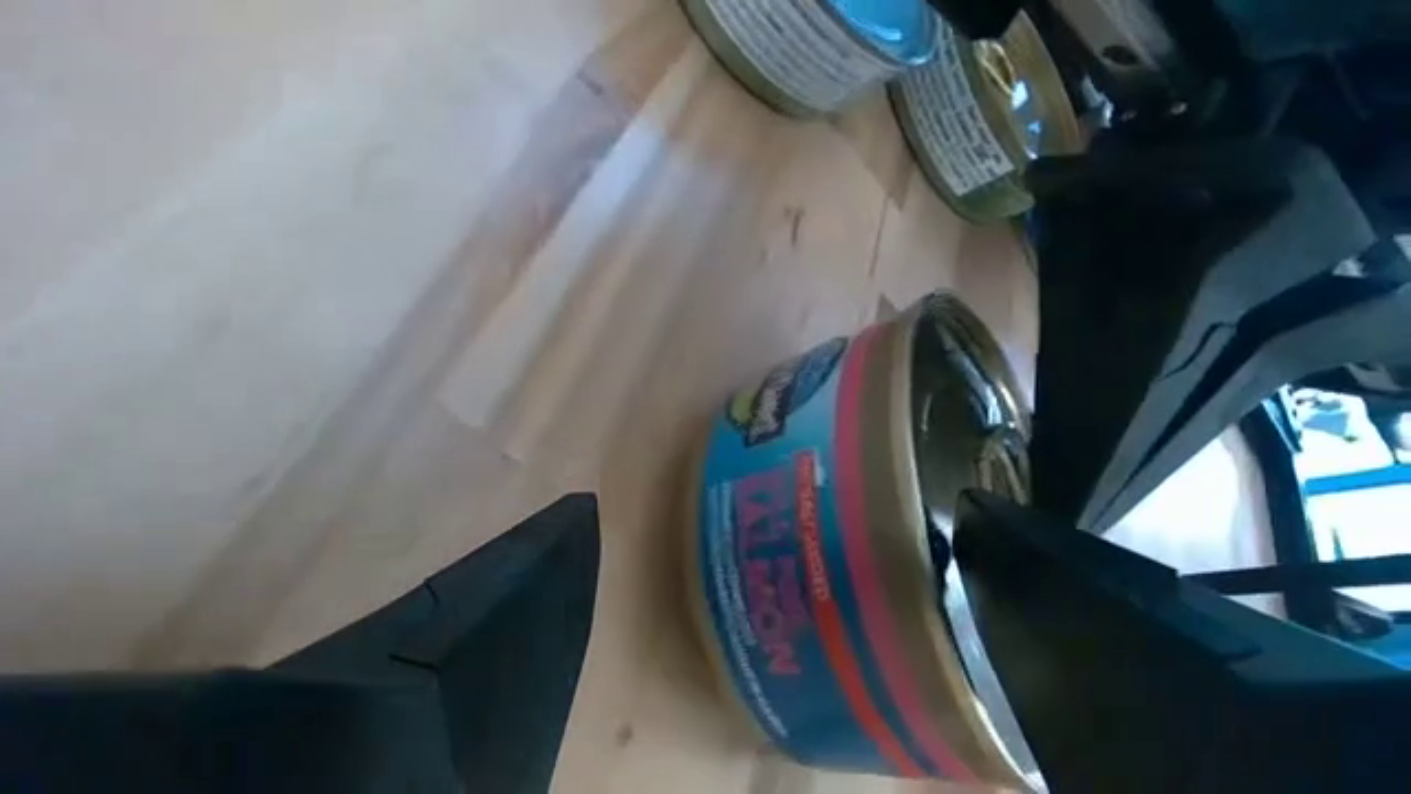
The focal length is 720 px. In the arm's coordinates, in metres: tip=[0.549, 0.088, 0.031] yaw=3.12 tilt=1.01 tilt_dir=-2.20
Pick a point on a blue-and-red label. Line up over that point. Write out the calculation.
Blue-and-red label: pixel (805, 583)
Where the gripper would land: (748, 529)
Error right in the image ≈ 0.006 m
Error up in the image ≈ -0.009 m
Image right, in the arm's axes = (cos(yaw), sin(yaw)) = (cos(3.12), sin(3.12)) = (-1.000, 0.022)
Image up, in the arm's axes = (-sin(yaw), cos(yaw)) = (-0.022, -1.000)
Move = error right · image right + error up · image up = 0.006 · (-1.000, 0.022) + (-0.009) · (-0.022, -1.000) = (-0.006, 0.009) m
New position = tip + move = (0.549, 0.088) + (-0.006, 0.009) = (0.543, 0.097) m
Length of the move = √((-0.006)² + 0.009²) = 0.011 m
Lined up to begin with (within 0.02 m)? 0.011 < 0.02, so yes
